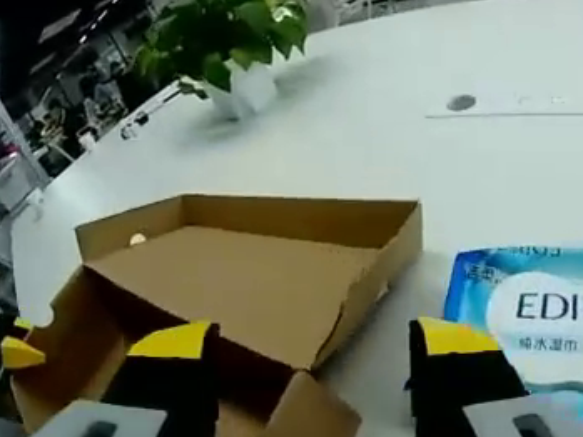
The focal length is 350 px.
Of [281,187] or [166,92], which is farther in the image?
[166,92]

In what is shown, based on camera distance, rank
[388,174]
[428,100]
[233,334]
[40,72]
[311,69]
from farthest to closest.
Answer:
[40,72]
[311,69]
[428,100]
[388,174]
[233,334]

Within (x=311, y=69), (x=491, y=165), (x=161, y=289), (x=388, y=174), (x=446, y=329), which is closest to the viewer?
(x=446, y=329)

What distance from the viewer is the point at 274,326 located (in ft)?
0.635

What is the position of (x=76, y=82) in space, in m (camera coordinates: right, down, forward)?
(-3.799, -2.205, 4.965)

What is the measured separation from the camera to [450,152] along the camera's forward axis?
0.343m

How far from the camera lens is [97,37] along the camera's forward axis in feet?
16.080

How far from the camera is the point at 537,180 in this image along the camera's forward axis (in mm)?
258

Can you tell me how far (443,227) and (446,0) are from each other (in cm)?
300.5

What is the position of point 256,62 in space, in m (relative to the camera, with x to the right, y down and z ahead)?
(-0.069, -0.293, 0.618)

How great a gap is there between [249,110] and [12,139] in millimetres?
1920

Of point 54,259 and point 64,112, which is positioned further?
point 64,112

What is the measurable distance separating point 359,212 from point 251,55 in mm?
446

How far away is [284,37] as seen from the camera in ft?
2.001

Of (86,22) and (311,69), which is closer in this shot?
(311,69)

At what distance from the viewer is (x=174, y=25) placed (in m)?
0.533

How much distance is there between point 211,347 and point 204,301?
0.134 metres

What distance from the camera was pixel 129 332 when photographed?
33.5 centimetres

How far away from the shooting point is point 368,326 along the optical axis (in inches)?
9.76

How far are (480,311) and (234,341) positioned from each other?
136 millimetres

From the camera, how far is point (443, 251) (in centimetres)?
26.3

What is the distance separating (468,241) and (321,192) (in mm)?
183

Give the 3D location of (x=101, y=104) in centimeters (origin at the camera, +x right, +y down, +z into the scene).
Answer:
(-308.5, -172.0, 484.6)
